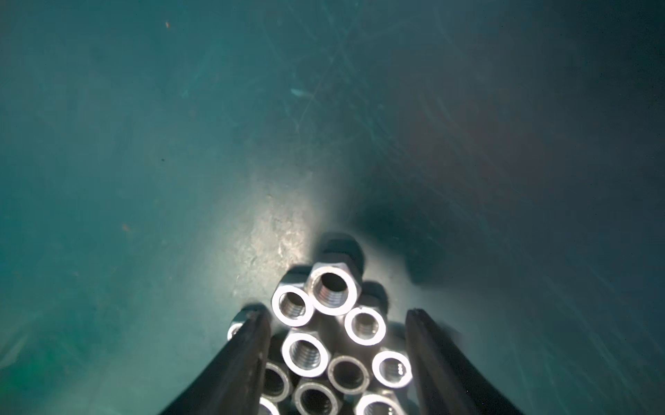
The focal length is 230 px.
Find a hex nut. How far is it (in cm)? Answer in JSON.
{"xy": [333, 283], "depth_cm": 11.4}
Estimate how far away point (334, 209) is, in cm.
11.1
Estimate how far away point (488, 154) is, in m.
0.095
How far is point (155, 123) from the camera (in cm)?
12.2
